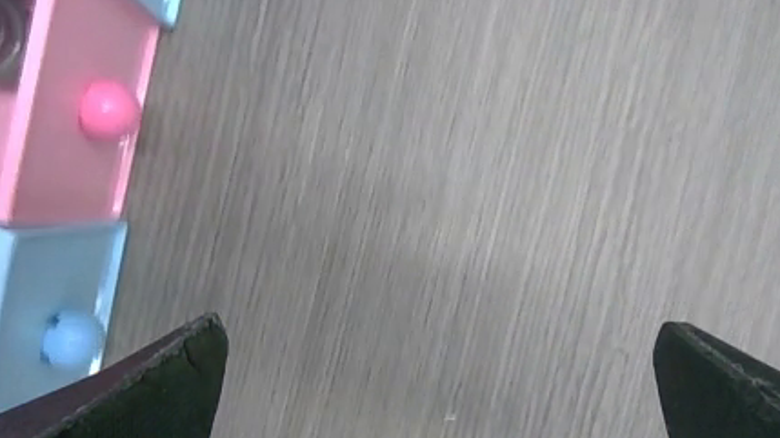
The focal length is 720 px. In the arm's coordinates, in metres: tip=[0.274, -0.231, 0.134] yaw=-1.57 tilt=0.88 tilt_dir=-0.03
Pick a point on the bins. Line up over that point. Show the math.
Bins: at (64, 155)
Spot straight below the gripper: (438, 295)
Offset right in the picture ≈ -0.112 m
Offset up in the picture ≈ 0.045 m
Picture right, in the arm's axes = (cos(yaw), sin(yaw)) = (cos(-1.57), sin(-1.57)) = (0.001, -1.000)
Picture up, in the arm's axes = (-sin(yaw), cos(yaw)) = (1.000, 0.001)
Move = offset right × picture right + offset up × picture up = -0.112 × (0.001, -1.000) + 0.045 × (1.000, 0.001) = (0.045, 0.112) m
New position = tip + move = (0.274, -0.231) + (0.045, 0.112) = (0.319, -0.119) m
Length of the move = √(0.045² + 0.112²) = 0.121 m
Lined up already (within 0.02 m)? 0.121 ≥ 0.02, so no
